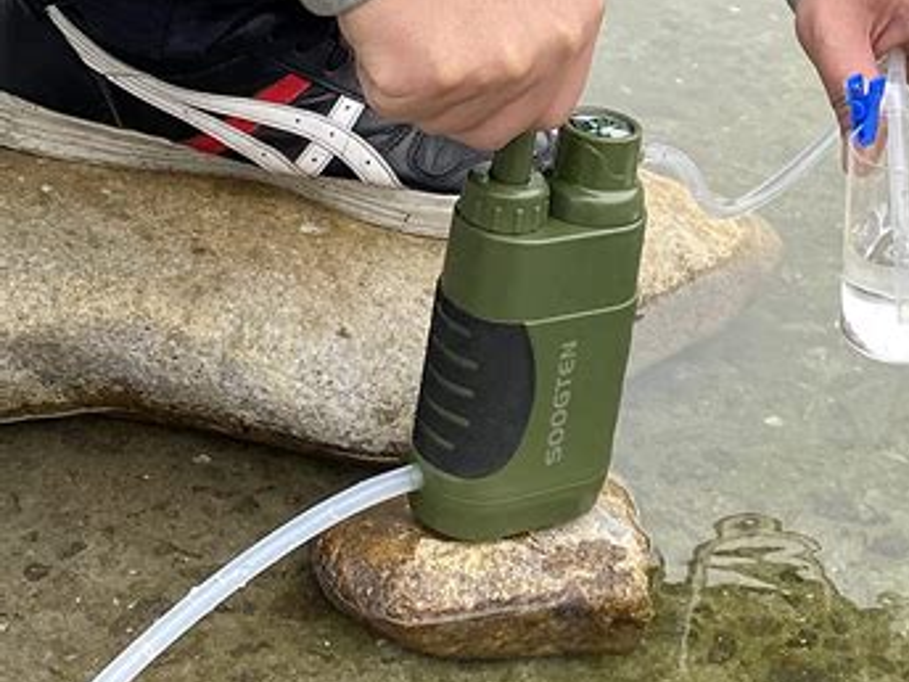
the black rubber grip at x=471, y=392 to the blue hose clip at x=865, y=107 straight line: 18.7 centimeters
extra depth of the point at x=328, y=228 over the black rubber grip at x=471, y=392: 19.0 centimeters
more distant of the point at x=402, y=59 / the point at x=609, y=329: the point at x=609, y=329
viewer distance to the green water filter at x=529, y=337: 107.4 centimeters
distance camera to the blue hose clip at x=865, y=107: 111.5 centimeters
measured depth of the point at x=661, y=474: 124.8 centimeters
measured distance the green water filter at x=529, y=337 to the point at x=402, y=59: 15.7 centimeters
